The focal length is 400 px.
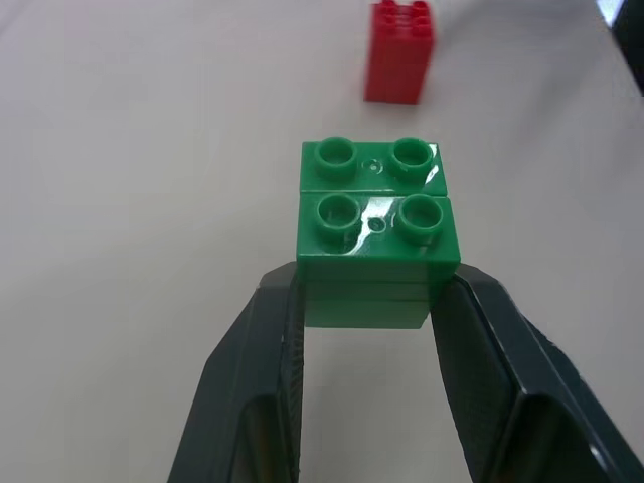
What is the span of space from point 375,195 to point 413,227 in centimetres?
1.6

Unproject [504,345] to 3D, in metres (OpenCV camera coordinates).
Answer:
(0.029, 0.017, 0.063)

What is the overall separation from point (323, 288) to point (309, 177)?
0.03 meters

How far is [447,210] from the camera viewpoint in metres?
0.09

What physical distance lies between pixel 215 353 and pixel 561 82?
0.26m

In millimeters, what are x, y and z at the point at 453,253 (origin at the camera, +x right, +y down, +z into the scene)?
(27, 2, 81)

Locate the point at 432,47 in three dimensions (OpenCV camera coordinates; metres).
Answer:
(0.056, -0.099, 0.200)

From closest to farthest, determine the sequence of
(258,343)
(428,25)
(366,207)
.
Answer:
(258,343) < (366,207) < (428,25)

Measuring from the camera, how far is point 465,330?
0.08 meters

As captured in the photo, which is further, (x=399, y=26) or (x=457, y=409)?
(x=399, y=26)

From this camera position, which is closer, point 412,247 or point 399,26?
point 412,247

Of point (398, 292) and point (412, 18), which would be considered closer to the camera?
point (398, 292)

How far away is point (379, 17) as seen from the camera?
20.5 cm

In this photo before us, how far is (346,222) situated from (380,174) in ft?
0.05

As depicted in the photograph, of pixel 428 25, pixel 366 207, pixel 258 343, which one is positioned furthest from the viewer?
pixel 428 25

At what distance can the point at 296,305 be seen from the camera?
81 millimetres

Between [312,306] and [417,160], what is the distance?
45mm

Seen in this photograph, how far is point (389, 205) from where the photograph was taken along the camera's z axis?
0.09 metres

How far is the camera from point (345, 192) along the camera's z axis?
0.306 ft

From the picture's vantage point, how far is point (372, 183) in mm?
94

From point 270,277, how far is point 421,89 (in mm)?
172

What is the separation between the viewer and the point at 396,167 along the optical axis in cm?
9.2

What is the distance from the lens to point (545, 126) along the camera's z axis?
21.3 cm
